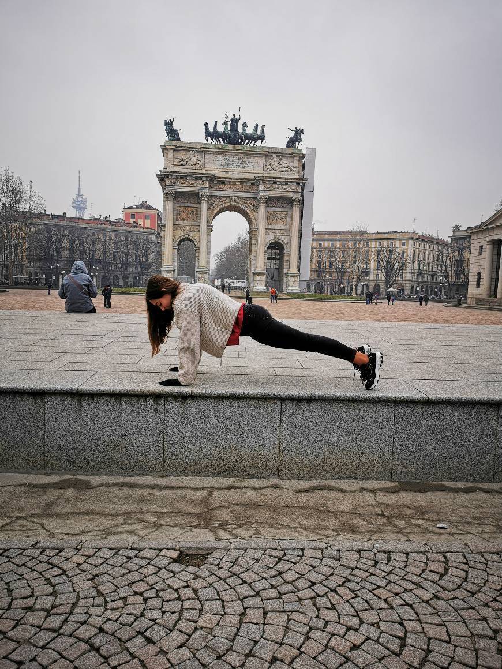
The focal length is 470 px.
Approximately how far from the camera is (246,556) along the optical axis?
3064mm

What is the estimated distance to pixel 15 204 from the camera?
4519cm

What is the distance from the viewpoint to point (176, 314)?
441cm

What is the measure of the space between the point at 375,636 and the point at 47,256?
8374cm

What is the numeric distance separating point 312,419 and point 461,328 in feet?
36.0

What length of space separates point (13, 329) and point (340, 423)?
7.33 m

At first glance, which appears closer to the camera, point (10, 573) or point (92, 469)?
point (10, 573)

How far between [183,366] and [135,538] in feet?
5.25

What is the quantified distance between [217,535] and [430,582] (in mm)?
1419

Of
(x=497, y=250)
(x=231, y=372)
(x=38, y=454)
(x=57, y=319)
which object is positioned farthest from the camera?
(x=497, y=250)

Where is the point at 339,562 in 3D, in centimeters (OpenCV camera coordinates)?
(57, 146, 301)

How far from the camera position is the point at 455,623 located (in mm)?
2434

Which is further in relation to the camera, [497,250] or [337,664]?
[497,250]

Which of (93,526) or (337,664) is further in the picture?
(93,526)

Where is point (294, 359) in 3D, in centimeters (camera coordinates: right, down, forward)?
(60, 34, 644)

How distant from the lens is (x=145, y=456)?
172 inches

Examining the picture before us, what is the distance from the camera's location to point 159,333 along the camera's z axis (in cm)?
473

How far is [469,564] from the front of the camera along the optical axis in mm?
3000

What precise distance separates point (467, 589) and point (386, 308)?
3340 centimetres

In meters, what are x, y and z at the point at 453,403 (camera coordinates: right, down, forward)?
(1.91, 0.65, 4.41)

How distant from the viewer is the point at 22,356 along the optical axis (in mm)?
6027

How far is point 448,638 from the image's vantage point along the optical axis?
91.7 inches

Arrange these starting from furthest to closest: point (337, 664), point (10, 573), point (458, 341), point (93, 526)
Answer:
point (458, 341), point (93, 526), point (10, 573), point (337, 664)
